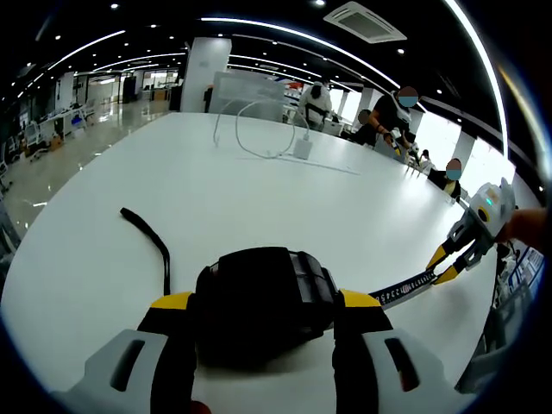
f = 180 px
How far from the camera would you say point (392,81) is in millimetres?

3228 millimeters.

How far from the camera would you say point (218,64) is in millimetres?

3536 millimeters.

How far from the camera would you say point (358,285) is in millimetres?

187 millimeters.

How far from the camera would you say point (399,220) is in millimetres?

353 millimeters.

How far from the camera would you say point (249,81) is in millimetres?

917 millimeters.

